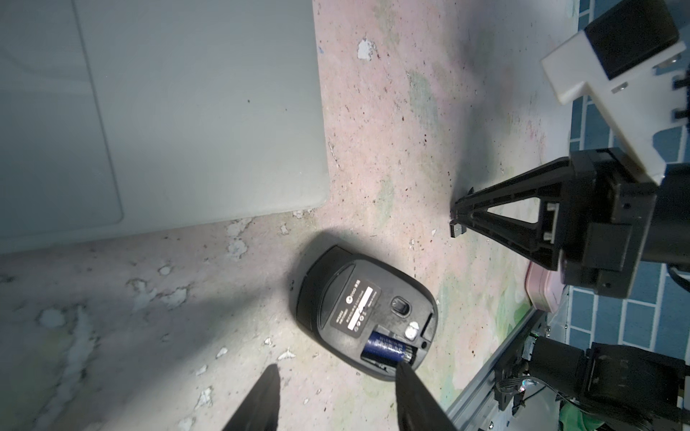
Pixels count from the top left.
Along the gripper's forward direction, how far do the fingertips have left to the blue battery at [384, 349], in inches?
~1.1 inches.

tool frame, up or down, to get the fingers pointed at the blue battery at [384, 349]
Down.

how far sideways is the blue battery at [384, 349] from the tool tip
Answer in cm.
Right 2.6 centimetres.

